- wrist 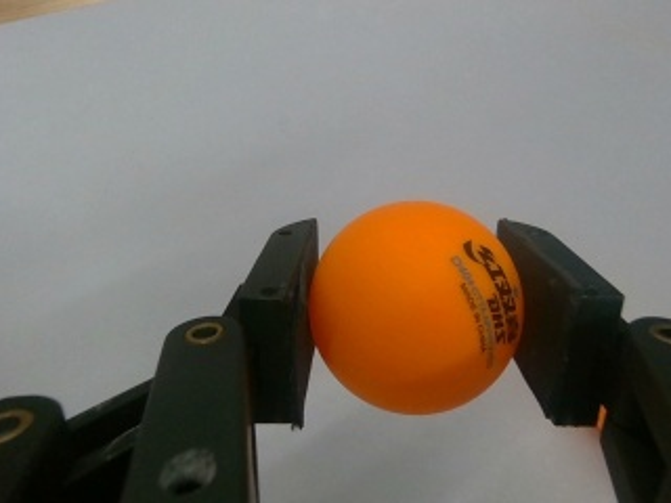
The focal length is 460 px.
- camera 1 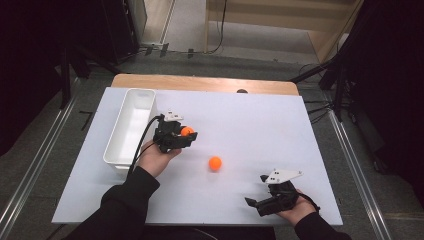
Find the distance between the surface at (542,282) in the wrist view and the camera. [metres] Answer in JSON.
{"estimate_m": 0.083}
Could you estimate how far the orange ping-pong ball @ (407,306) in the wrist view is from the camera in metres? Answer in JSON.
{"estimate_m": 0.079}
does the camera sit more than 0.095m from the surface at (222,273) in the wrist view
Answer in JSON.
{"estimate": true}
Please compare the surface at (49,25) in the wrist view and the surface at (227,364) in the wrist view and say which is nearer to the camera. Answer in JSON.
{"estimate": "surface at (227,364) in the wrist view"}
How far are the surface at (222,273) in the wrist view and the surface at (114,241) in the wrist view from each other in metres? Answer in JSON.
{"estimate_m": 0.048}
